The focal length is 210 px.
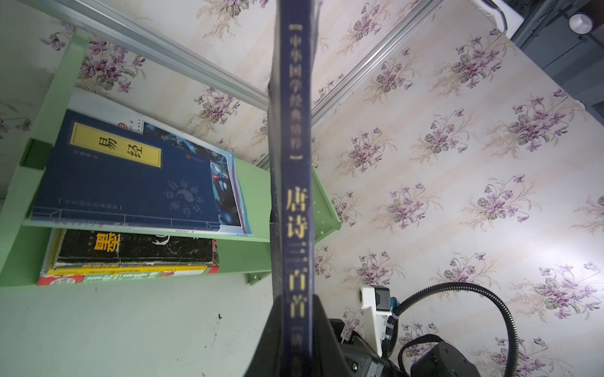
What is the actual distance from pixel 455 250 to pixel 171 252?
72.5 cm

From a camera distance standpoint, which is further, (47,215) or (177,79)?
(177,79)

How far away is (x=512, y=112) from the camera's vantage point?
551 millimetres

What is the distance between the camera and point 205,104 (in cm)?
51.8

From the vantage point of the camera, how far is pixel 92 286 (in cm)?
40.1

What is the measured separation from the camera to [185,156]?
347 millimetres

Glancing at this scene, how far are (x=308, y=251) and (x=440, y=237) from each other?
0.715m

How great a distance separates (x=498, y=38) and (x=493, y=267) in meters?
0.573

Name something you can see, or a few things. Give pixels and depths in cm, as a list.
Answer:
- black book (131, 248): 32.2 cm
- white-blue book (225, 195): 39.1 cm

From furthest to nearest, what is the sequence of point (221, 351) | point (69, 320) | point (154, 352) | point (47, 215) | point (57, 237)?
1. point (221, 351)
2. point (154, 352)
3. point (69, 320)
4. point (57, 237)
5. point (47, 215)

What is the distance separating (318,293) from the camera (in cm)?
81.3

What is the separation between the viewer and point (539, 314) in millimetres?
535

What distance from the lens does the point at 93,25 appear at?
0.249 meters

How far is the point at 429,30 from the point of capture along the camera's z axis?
0.625m

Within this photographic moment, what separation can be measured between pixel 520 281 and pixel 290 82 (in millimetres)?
804

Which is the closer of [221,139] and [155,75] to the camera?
[155,75]

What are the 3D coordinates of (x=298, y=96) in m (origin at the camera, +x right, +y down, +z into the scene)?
(0.000, -0.026, 0.064)

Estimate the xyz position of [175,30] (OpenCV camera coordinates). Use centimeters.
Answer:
(-21.1, -25.2, 36.5)
